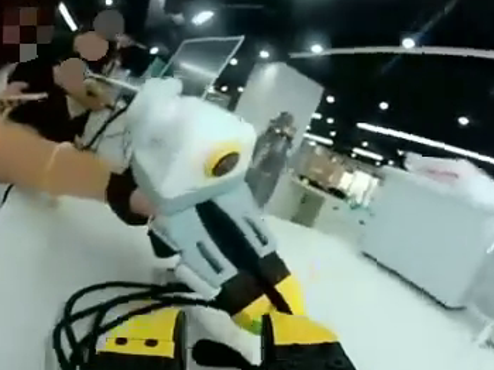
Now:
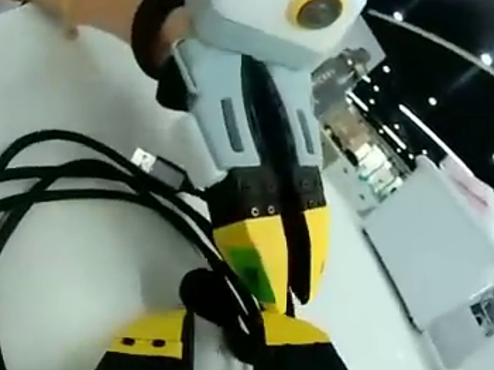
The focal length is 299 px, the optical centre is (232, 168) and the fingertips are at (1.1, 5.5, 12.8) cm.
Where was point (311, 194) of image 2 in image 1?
[275, 273]
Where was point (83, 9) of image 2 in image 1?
[61, 185]
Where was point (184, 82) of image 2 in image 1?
[168, 246]
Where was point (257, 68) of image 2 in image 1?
[206, 206]
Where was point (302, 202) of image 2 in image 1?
[271, 281]
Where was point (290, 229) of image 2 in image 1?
[273, 299]
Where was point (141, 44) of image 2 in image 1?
[117, 204]
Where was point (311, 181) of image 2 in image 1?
[272, 264]
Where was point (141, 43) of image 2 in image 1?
[117, 203]
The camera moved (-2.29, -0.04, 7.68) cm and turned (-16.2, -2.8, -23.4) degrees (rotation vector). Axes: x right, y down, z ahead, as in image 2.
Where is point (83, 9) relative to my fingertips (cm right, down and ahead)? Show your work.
In image 1: (61, 185)
Lens distortion: too large to triangulate
Depth: about 18.4 cm
Right of the camera: about -11.3 cm
Down from the camera: about -12.2 cm
Offset = (right, down, depth) - fingertips = (-11.3, -12.2, 18.4) - (1.1, 5.5, 12.8) = (-12.4, -17.7, 5.6) cm
Between the fingers? no
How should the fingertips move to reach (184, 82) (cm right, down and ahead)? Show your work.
In image 1: (168, 246)
Lens distortion: too large to triangulate
Depth: about 13.5 cm
Right of the camera = (x - centre x) * depth / focal length = (184 - 232) * 13.5 / 299 = -2.2 cm
Down from the camera = (y - centre y) * depth / focal length = (82 - 168) * 13.5 / 299 = -3.9 cm
Offset = (right, down, depth) - fingertips = (-2.2, -3.9, 13.5) - (1.1, 5.5, 12.8) = (-3.3, -9.4, 0.7) cm
Between the fingers? no
